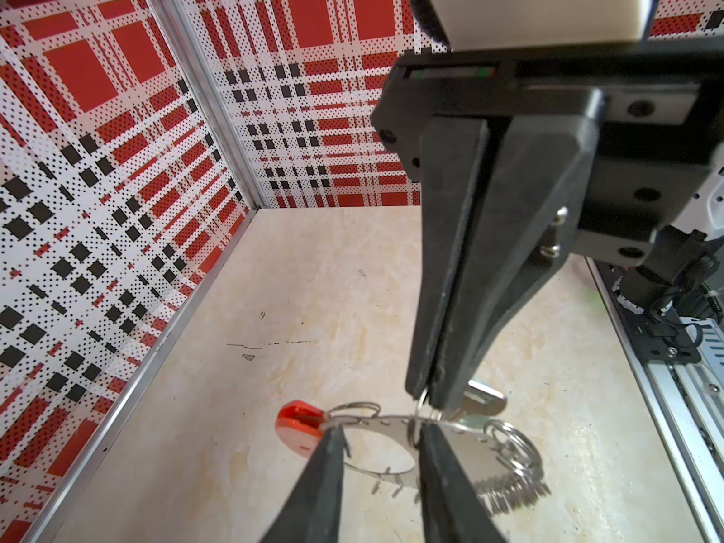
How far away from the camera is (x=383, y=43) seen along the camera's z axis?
543 millimetres

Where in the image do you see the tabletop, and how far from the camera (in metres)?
(316, 282), 0.588 metres

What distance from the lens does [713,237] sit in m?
0.314

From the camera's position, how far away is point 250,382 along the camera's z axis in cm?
47.6

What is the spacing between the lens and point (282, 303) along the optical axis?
56.8 centimetres

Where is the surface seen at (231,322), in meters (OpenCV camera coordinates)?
(-0.228, 0.085, 0.558)

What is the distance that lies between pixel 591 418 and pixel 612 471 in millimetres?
53

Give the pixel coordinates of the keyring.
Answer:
[421, 399]

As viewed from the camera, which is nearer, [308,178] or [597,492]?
[597,492]

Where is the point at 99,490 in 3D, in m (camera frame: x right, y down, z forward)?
(-0.334, 0.261, 0.416)

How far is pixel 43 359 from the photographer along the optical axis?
1.450 ft

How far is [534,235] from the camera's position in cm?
7.7

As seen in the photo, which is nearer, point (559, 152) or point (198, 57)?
point (559, 152)

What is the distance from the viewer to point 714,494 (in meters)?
0.291

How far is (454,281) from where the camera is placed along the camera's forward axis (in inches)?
3.46

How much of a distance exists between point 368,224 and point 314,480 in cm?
61.9

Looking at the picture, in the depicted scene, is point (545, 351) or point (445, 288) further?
point (545, 351)

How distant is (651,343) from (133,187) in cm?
82.3

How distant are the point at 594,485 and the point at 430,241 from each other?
0.396 meters
